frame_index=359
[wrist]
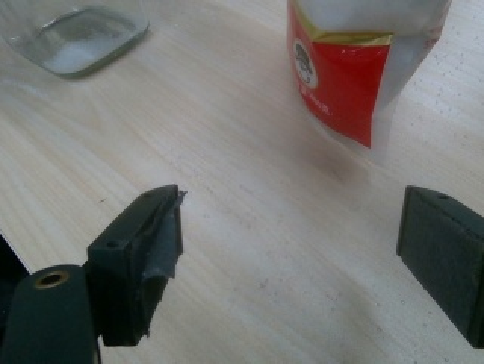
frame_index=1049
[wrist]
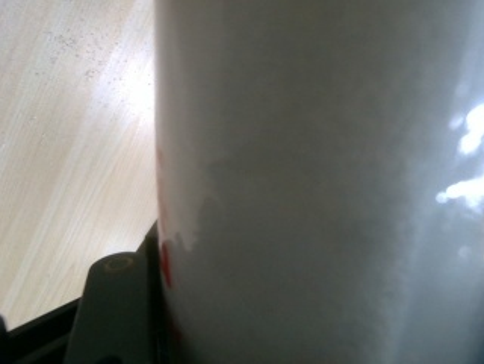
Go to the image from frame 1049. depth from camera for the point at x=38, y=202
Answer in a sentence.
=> From the look of it, the point at x=38, y=202 is 226 mm from the camera.
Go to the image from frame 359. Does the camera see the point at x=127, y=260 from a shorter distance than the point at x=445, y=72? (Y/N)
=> Y.
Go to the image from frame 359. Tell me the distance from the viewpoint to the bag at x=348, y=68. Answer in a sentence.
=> The bag at x=348, y=68 has a depth from the camera of 119 mm.
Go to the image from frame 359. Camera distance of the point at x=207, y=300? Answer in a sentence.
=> The distance from the camera to the point at x=207, y=300 comes out to 127 mm.
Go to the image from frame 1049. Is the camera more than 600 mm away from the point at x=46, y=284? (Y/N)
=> N.
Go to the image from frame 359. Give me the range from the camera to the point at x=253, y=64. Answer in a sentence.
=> The scene depth at the point at x=253, y=64 is 201 mm.
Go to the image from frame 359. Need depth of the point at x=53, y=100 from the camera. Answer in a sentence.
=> Relative to the camera, the point at x=53, y=100 sits at a depth of 191 mm.
